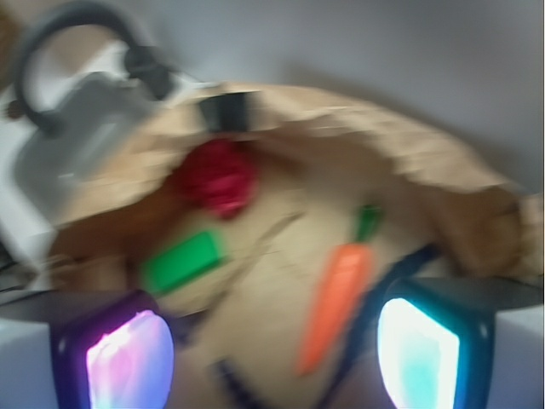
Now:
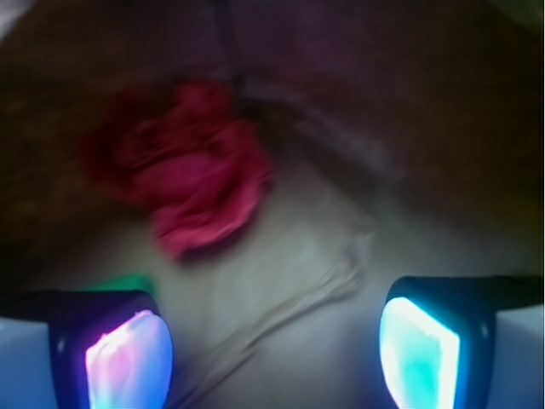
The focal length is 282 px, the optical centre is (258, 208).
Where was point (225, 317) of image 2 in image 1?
[230, 228]
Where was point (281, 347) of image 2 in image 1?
[256, 232]
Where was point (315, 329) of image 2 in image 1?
[269, 221]
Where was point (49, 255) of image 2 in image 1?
[138, 229]
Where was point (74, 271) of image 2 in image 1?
[154, 232]
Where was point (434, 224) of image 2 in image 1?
[312, 163]
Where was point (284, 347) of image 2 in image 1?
[257, 232]
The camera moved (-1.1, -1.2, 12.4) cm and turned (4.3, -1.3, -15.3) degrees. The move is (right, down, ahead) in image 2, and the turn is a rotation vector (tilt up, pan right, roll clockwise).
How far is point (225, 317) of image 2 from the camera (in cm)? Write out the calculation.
Match in image 1: (230, 228)
Lens distortion: small
Without the rotation = (230, 228) rotated by (-4.3, 1.3, 15.3) degrees = (229, 242)
Parallax in y = 242 - 317 = -75 px
Pixels from centre = 242 - 208 = 34 px
Depth = (focal length * move down - pixels from centre * move ahead) / parallax = (282 * (-1.2) - 34 * 12.4) / (-75) = (-338.4 - 421.6) / (-75) = -760 / (-75) = 10.1 cm
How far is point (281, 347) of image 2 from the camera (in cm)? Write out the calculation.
Match in image 1: (256, 232)
Lens distortion: small
Without the rotation = (256, 232) rotated by (-4.3, 1.3, 15.3) degrees = (253, 253)
Parallax in y = 253 - 347 = -94 px
Pixels from centre = 253 - 208 = 45 px
Depth = (focal length * move down - pixels from centre * move ahead) / parallax = (282 * (-1.2) - 45 * 12.4) / (-94) = (-338.4 - 558) / (-94) = -896.4 / (-94) = 9.5 cm
